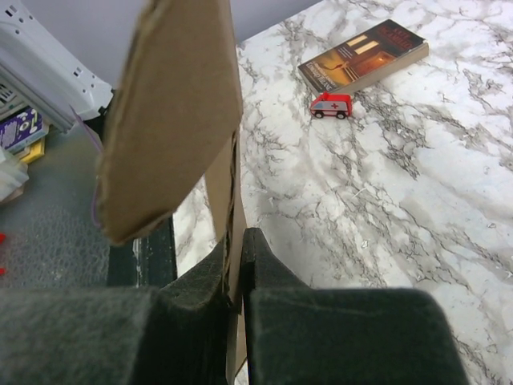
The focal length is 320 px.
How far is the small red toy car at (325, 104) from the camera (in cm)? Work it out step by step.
Real size ≈ 6.6 cm
Edge pixels: (311, 104), (351, 105)
Apparent size = √((351 - 311)² + (105 - 104)²) = 40 px
Distance = focal length × real size / apparent size = 320 × 6.6 / 40 = 52.8 cm
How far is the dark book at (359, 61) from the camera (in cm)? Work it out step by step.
Real size ≈ 20.0 cm
Edge pixels: (310, 87), (414, 34)
Apparent size = √((414 - 310)² + (87 - 34)²) = 117 px
Distance = focal length × real size / apparent size = 320 × 20.0 / 117 = 54.7 cm
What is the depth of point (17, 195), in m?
0.780
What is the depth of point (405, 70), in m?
0.538
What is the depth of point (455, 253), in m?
0.363
